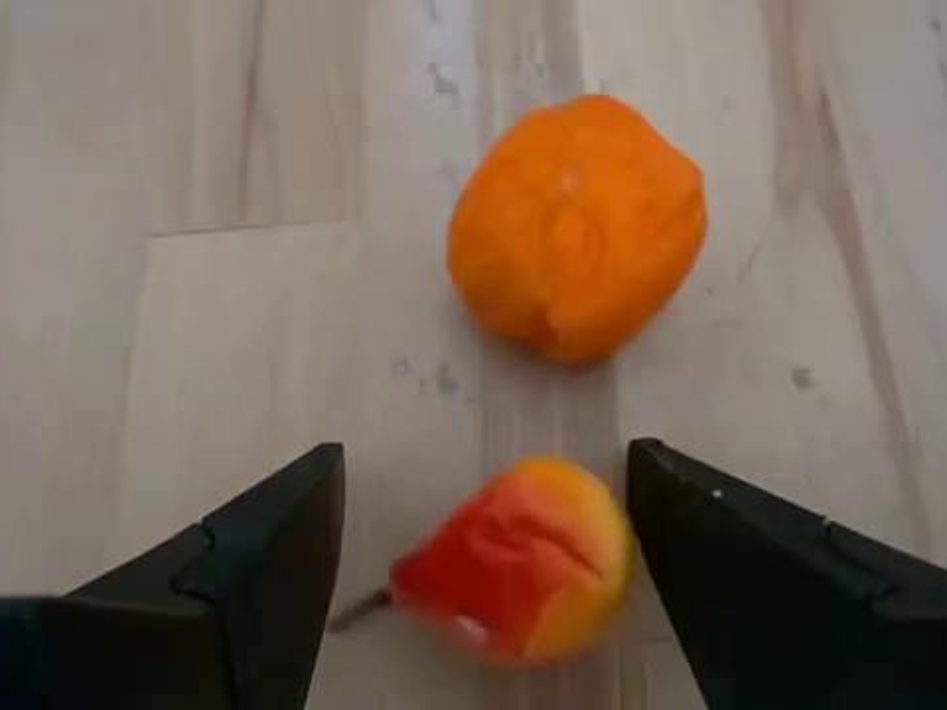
The depth at the small orange fruit at 579,223 is 3.6 in.
Edge to edge, the red-orange fruit at 515,559 spans 1.2 in.
The distance from the camera to the red-orange fruit at 515,559 is 3.3 in.
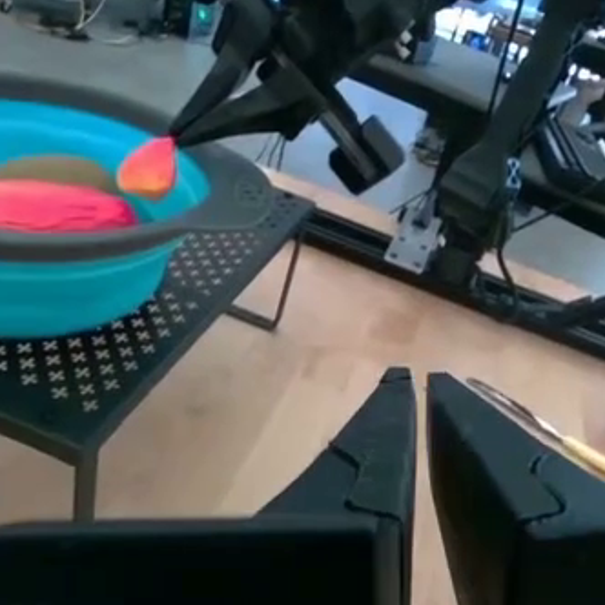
The depth at the small orange fruit at 148,161 is 12.8 in.
Edge to edge, the small orange fruit at 148,161 spans 1.2 in.
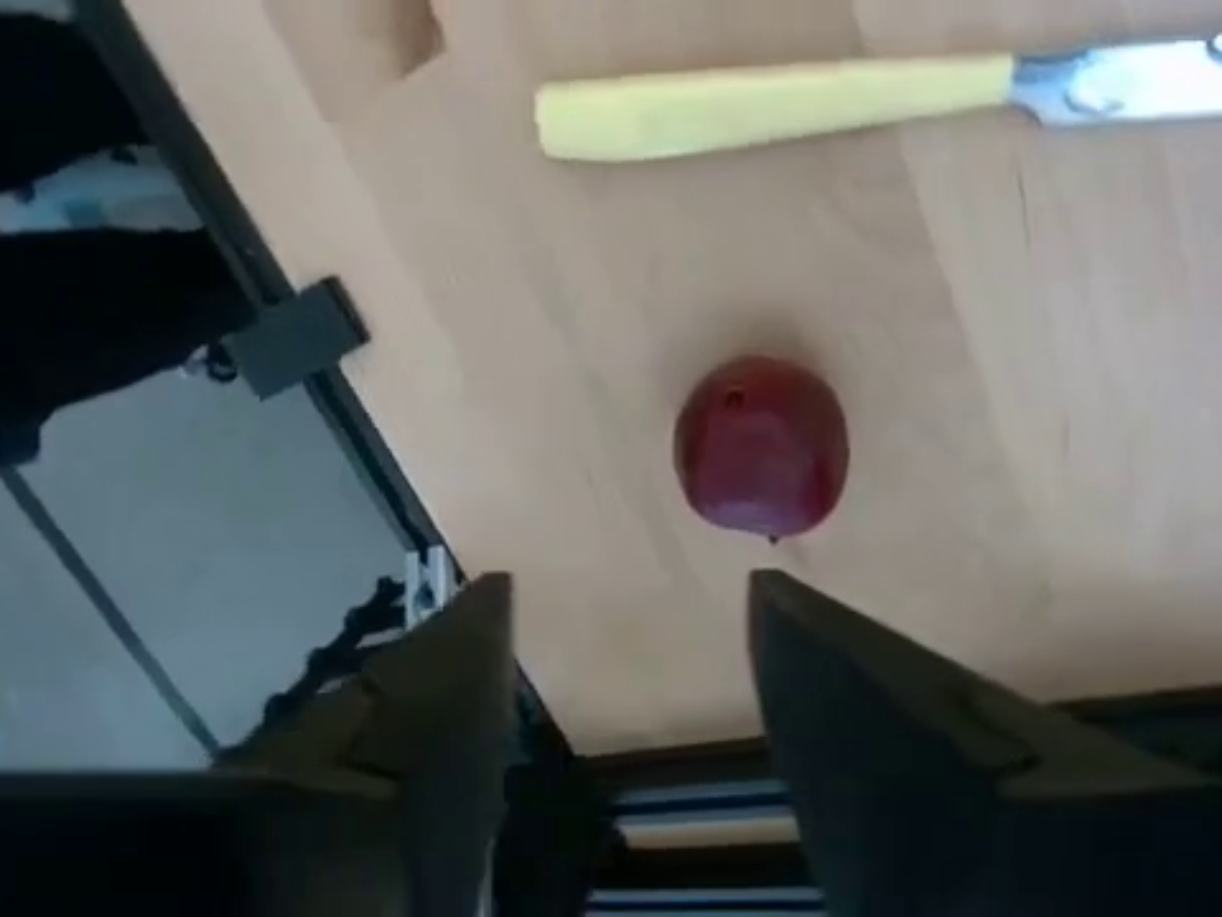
The depth at the plum at 762,452 is 7.9 in.
Edge to edge, the plum at 762,452 spans 1.6 in.
